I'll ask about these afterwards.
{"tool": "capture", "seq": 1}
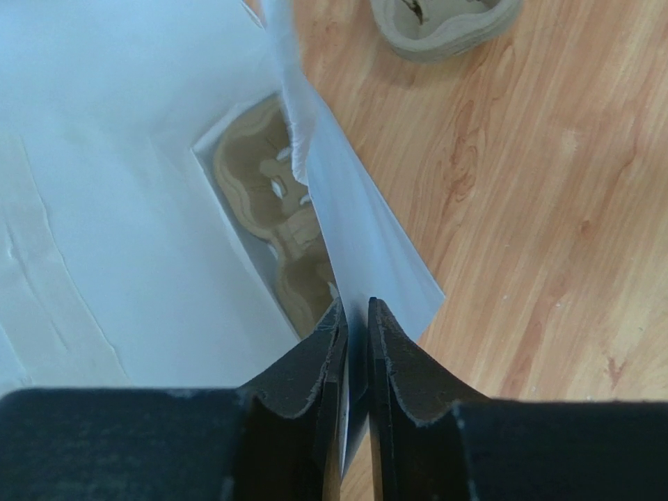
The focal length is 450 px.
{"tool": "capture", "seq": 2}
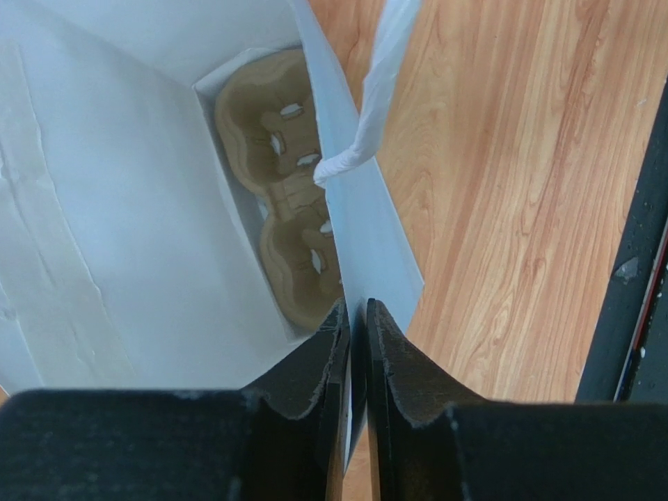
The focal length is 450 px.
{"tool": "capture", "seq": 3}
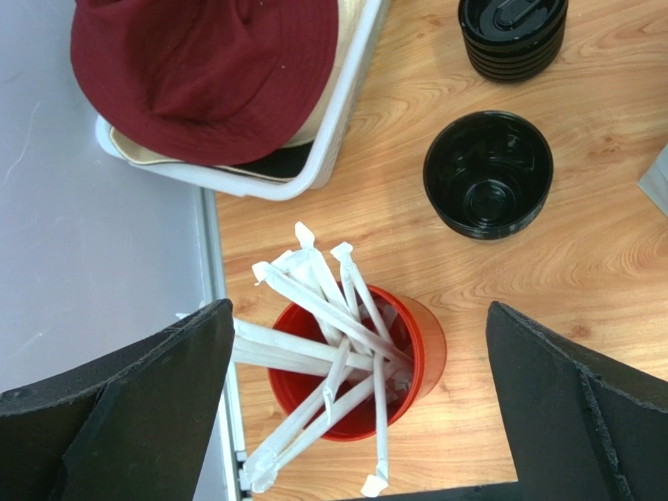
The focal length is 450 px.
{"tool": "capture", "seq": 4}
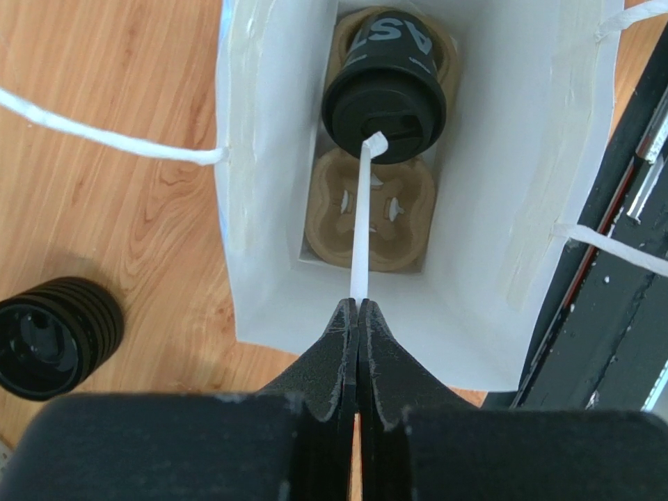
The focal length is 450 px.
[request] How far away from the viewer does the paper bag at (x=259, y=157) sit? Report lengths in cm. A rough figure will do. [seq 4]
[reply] 23 cm
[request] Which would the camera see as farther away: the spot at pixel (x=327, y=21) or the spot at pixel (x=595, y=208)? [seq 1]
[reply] The spot at pixel (x=327, y=21)
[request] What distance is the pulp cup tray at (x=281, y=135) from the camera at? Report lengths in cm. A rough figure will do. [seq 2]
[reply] 33 cm
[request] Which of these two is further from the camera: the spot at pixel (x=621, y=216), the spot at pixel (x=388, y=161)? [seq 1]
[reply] The spot at pixel (x=388, y=161)
